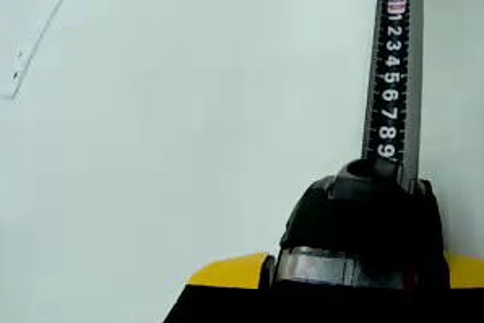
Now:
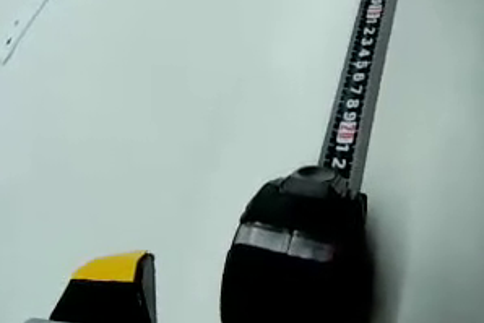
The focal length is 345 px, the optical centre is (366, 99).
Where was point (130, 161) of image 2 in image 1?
[155, 183]
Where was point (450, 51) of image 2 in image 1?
out of view
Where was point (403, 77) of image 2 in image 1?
[441, 45]
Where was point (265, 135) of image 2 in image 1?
[298, 132]
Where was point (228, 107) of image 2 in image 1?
[252, 108]
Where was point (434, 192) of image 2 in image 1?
out of view
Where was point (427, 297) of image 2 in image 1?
out of view
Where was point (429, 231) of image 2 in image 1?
out of view
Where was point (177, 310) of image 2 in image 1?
out of view
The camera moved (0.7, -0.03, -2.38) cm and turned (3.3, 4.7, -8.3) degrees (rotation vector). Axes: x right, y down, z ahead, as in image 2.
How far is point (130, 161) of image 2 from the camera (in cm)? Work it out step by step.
Same point in image 1: (155, 183)
Lens distortion: too large to triangulate
Estimated depth ≈ 19.4 cm
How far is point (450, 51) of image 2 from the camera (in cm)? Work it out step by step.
Same point in image 1: out of view, so can't triangulate
Estimated depth ≈ 25.1 cm
